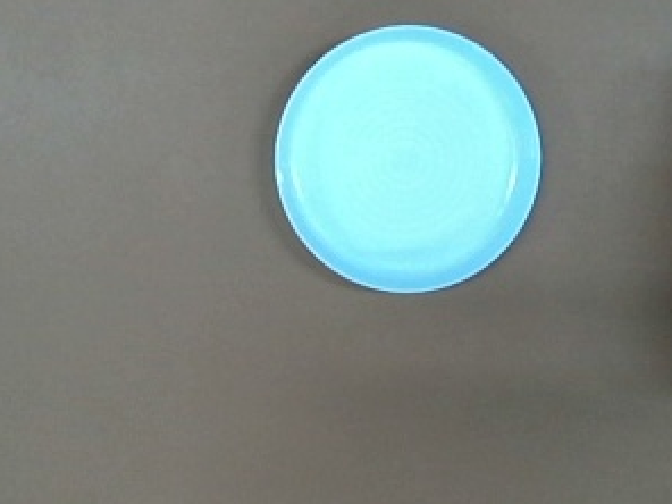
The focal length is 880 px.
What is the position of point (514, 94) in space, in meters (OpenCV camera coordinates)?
(0.125, -0.111, 0.618)

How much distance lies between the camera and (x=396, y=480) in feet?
2.143

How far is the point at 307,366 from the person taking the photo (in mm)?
641

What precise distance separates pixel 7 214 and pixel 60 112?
0.081 metres

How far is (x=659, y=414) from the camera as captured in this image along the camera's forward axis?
0.662 meters

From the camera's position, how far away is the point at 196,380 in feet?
2.088

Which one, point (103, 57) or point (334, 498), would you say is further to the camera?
point (334, 498)

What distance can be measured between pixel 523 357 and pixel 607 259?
3.71 inches

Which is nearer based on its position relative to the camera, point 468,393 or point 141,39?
point 141,39

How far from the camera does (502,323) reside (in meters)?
0.648

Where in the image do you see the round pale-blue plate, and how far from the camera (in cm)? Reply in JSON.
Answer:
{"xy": [407, 155], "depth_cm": 62.7}

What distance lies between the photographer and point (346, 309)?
2.096ft

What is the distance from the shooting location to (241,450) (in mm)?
643

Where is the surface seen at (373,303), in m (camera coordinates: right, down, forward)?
(0.027, 0.037, 0.640)

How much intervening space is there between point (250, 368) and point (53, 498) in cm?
17.2

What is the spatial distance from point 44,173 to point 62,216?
33 mm

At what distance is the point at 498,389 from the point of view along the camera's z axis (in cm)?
65.2
